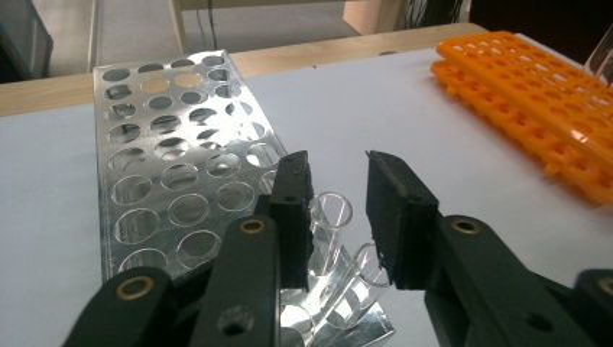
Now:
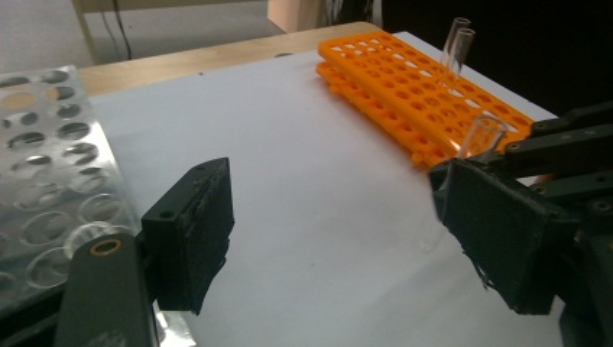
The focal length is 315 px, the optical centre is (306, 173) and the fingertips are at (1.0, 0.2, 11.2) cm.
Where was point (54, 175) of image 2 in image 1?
[229, 149]
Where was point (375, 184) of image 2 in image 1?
[503, 192]
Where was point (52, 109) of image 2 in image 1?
[216, 88]
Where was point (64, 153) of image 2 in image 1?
[235, 129]
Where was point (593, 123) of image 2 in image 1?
out of view
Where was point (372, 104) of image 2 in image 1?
[495, 108]
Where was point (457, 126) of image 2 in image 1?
[610, 137]
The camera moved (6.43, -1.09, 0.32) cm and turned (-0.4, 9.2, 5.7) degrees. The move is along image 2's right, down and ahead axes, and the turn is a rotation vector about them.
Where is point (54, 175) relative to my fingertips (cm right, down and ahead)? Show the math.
Same point in image 1: (229, 149)
Lens distortion: small
Corrected for the turn = (229, 149) rotated by (0.4, -9.2, -5.7) degrees = (170, 156)
Disparity in x = 170 − 54 = 116 px
Pixels from centre = 170 − 306 = -136 px
Depth = (focal length × move right − pixels from centre × move ahead) / disparity = (315 × 6.43 − (-136) × 0.32) / 116 = (2025.45 − (-43.52)) / 116 = 2068.97 / 116 = 17.8 cm
Right of the camera ≈ -14.4 cm
Down from the camera ≈ 0.1 cm
From the fingertips = (right, down, depth) − fingertips = (-14.4, 0.1, 17.8) − (1.0, 0.2, 11.2) = (-15.4, -0.1, 6.6) cm
Is that point where the fingertips would close? no
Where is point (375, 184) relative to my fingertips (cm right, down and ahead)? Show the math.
Same point in image 1: (503, 192)
Lens distortion: small
Corrected for the turn = (503, 192) rotated by (0.4, -9.2, -5.7) degrees = (439, 173)
Disparity in x = 439 − 375 = 64 px
Pixels from centre = 439 − 306 = 133 px
Depth = (focal length × move right − pixels from centre × move ahead) / disparity = (315 × 6.43 − 133 × 0.32) / 64 = (2025.45 − 42.56) / 64 = 1982.89 / 64 = 31.0 cm
Right of the camera = (x − centre x) × depth / focal length = (375 − 306) × 31.0 / 315 = 6.8 cm
Down from the camera = (y − centre y) × depth / focal length = (184 − 173) × 31.0 / 315 = 1.1 cm
From the fingertips = (right, down, depth) − fingertips = (6.8, 1.1, 31.0) − (1.0, 0.2, 11.2) = (5.8, 0.9, 19.8) cm
Is that point where the fingertips would close? no
